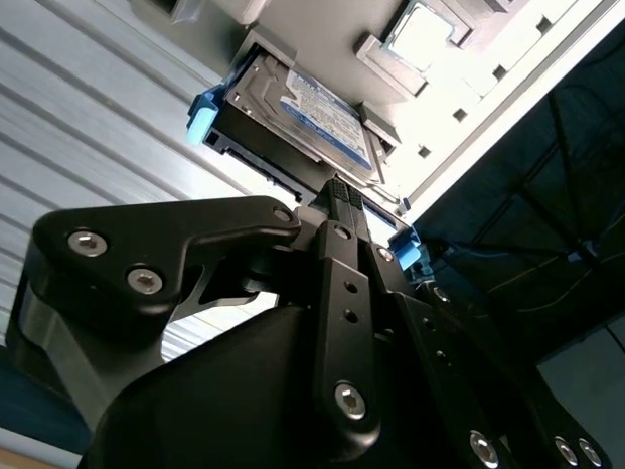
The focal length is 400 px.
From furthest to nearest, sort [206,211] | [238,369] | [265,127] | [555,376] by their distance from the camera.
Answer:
[555,376] > [265,127] > [206,211] > [238,369]

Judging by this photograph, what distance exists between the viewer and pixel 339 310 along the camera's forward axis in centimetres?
8.6

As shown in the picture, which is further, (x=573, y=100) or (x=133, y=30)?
(x=573, y=100)

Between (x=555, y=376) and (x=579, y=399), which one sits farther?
(x=555, y=376)

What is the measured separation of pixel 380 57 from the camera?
277mm

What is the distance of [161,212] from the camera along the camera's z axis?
3.52 inches

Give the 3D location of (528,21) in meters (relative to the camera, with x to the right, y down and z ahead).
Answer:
(0.154, -0.151, 0.279)

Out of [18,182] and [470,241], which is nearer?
[18,182]

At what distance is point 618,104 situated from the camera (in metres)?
1.097

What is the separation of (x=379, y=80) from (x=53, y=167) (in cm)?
28.1

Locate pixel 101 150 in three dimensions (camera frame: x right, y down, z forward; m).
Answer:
(-0.176, -0.070, 0.330)

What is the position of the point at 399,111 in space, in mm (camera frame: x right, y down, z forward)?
(67, -95, 307)

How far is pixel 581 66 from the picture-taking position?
3.427ft

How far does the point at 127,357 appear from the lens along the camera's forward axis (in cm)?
7.0

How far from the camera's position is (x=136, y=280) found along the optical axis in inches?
2.80

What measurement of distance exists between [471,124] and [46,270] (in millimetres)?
320

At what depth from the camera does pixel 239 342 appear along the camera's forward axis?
0.074m

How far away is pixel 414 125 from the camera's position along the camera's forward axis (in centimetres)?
31.6

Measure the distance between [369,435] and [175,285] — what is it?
43 mm

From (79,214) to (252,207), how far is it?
1.69 inches

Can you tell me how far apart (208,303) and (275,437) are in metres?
0.054

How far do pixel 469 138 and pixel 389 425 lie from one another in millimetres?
300

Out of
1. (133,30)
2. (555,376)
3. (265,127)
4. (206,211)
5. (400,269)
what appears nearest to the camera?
(206,211)
